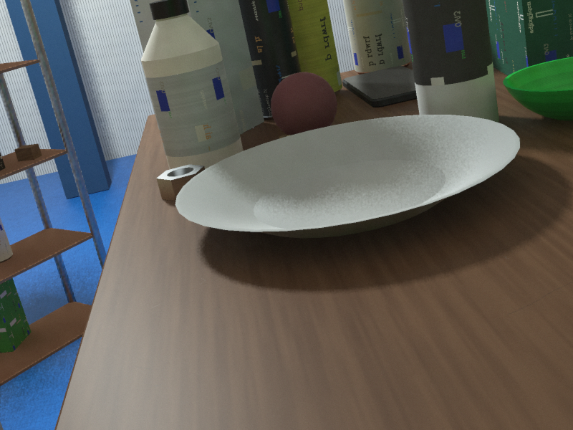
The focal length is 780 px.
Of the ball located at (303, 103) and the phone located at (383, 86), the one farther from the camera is the phone.
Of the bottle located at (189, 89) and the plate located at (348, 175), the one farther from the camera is the bottle.
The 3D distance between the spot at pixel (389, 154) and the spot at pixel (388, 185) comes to 64 mm.
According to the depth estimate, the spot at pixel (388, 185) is 501 mm from the camera.
